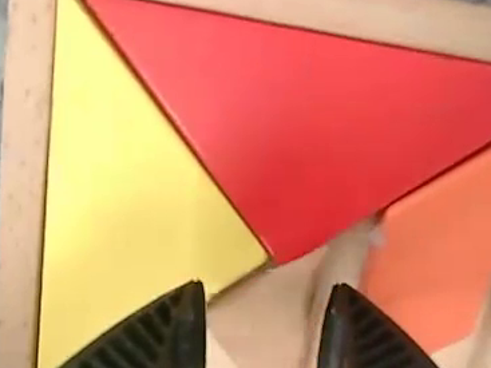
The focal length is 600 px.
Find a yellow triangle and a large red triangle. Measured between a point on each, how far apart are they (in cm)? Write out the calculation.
Yellow triangle: pixel (139, 221), depth ≈ 13.6 cm
Large red triangle: pixel (315, 127), depth ≈ 12.6 cm
Offset across the image ≈ 4.3 cm
Depth offset = 13.6 - 12.6 = 1.0 cm
Distance = √(offset across the image² + depth offset²) = √(4.3² + 1.0²) = 4.4 cm
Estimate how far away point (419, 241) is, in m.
0.131
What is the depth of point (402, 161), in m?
0.126
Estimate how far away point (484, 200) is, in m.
0.126
